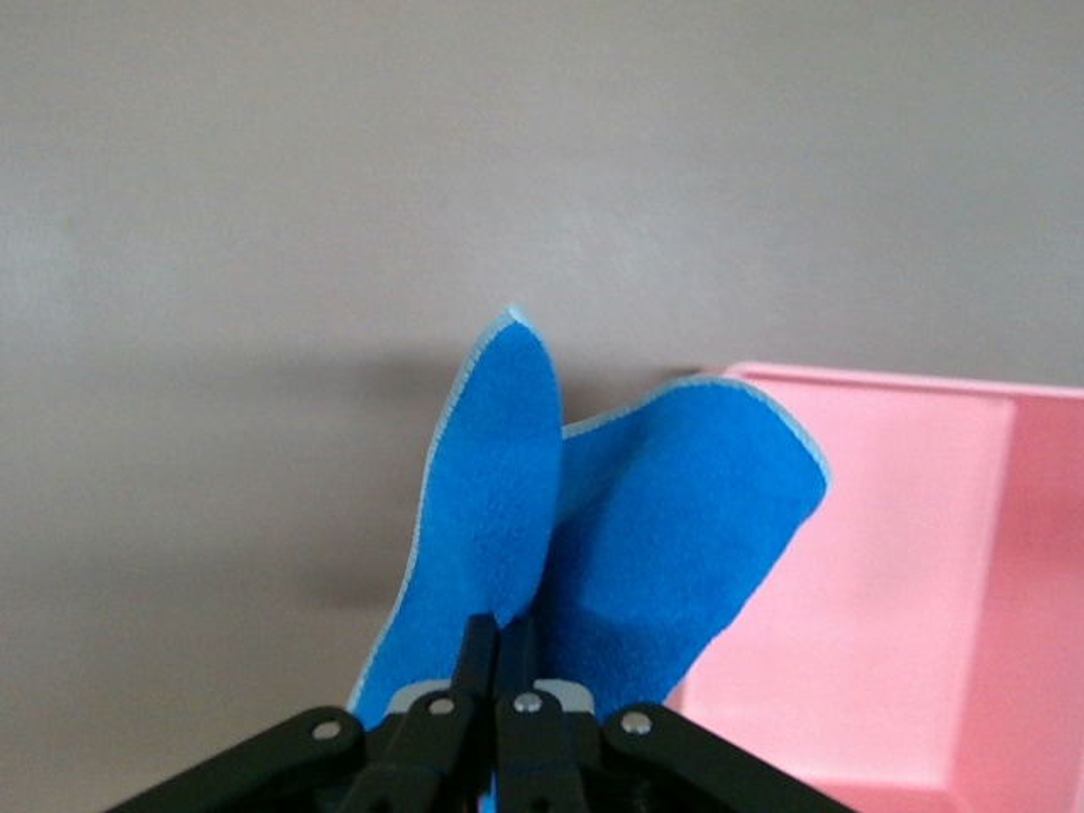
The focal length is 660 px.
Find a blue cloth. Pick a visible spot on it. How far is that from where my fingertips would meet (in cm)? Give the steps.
Where the fingertips would meet: at (502, 647), depth ≈ 16.4 cm
Blue cloth: at (630, 525), depth ≈ 17.1 cm
Forward = object depth - fingertip depth = 17.1 - 16.4 = 0.7 cm
Right of the fingertips ≈ 3.3 cm
Down from the fingertips ≈ -2.9 cm
Distance = √(forward² + right² + down²) = √(0.7² + 3.3² + (-2.9)²) = 4.4 cm
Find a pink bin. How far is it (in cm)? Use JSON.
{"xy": [901, 664], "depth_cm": 46.9}
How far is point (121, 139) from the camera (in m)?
0.42
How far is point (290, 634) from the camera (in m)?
0.47
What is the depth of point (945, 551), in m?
0.46
